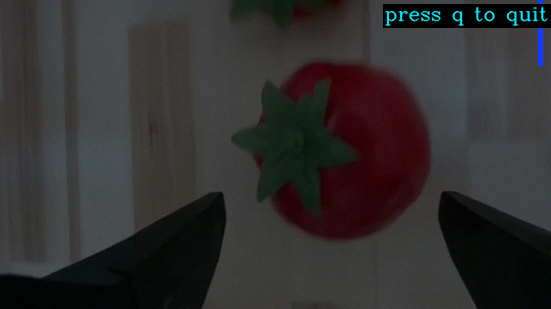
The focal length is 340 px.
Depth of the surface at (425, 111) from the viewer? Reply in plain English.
It's roughly 0.154 m from the lens.

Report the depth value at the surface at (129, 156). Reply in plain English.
Approximately 0.198 m.

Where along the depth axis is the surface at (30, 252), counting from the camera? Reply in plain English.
I'd estimate 0.218 m.

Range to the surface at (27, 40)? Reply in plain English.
Roughly 0.215 m from the viewpoint.

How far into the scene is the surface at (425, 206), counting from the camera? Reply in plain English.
It's about 0.155 m away.

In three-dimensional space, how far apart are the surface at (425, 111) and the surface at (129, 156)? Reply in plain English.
Around 0.161 m, point to point.

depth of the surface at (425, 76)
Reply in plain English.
Around 0.154 m.

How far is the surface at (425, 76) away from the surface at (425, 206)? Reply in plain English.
The distance is about 0.062 m.

